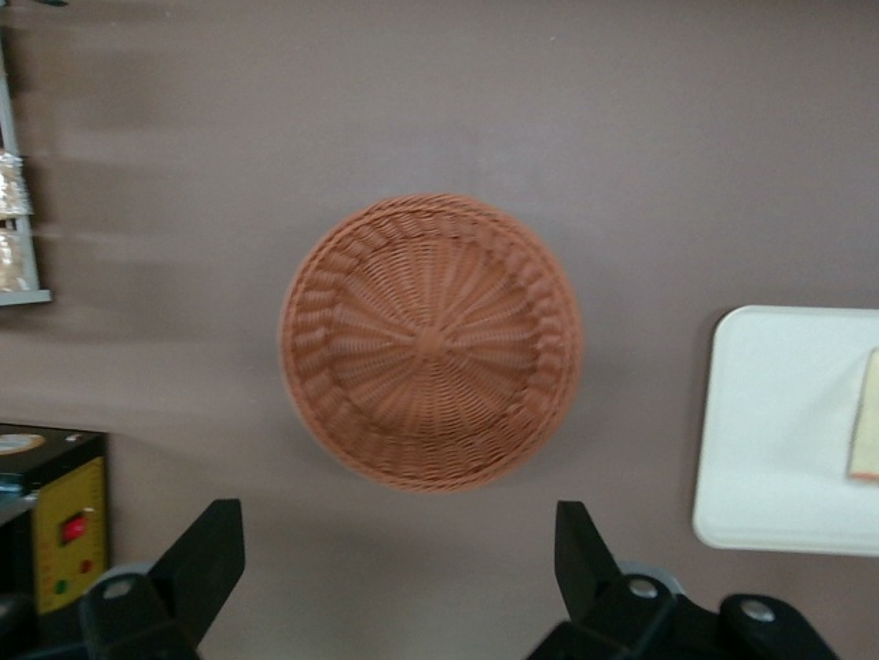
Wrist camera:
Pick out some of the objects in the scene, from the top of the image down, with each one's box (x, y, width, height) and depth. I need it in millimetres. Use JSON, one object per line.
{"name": "gray metal rack", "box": [0, 43, 51, 264], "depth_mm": 551}
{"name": "round wicker basket", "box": [280, 195, 302, 296], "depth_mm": 561}
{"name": "white cutting board", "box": [694, 307, 185, 249], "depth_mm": 557}
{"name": "black and yellow box", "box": [0, 424, 110, 191], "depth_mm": 528}

